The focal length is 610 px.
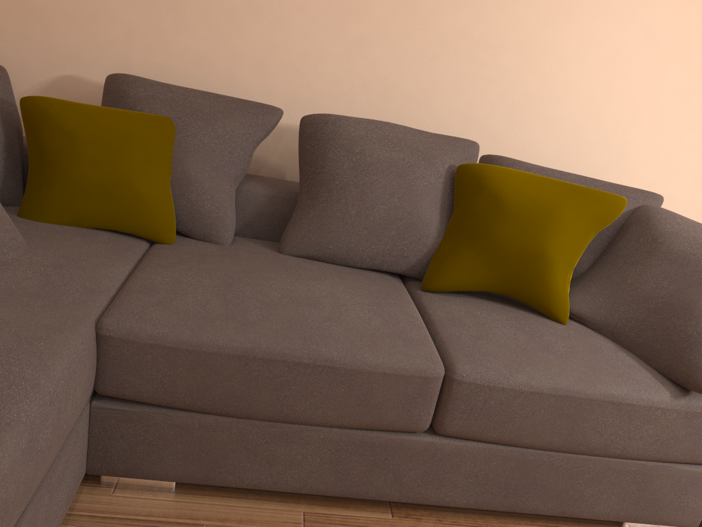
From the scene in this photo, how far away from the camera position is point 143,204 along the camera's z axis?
2.24 metres

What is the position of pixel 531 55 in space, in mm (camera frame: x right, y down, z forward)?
(865, -996, 2910)

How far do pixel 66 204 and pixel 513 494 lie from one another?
182cm

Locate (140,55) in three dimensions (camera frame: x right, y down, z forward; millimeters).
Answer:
(-950, -937, 2748)

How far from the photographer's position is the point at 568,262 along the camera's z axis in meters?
2.22

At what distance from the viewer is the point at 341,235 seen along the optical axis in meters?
2.36

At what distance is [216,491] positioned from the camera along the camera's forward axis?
1.89 meters

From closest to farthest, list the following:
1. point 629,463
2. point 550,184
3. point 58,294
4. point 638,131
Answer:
point 58,294, point 629,463, point 550,184, point 638,131

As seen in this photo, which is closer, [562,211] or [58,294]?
[58,294]

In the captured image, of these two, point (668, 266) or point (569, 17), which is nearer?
point (668, 266)

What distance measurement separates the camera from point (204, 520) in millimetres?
1774

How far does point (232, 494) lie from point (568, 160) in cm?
228

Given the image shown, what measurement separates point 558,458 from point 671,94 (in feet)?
6.79

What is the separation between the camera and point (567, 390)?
72.1 inches

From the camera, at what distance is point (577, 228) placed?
223 centimetres

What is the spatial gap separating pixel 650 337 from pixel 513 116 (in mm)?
1379

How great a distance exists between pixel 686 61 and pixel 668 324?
5.41 feet

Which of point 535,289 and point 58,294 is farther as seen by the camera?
point 535,289

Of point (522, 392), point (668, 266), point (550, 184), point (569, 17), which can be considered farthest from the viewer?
point (569, 17)

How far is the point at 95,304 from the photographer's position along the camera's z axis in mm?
1717

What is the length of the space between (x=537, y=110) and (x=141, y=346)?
224 cm

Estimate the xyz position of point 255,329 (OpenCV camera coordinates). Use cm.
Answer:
(-27, 19, 174)

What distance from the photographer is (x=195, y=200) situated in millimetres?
2362
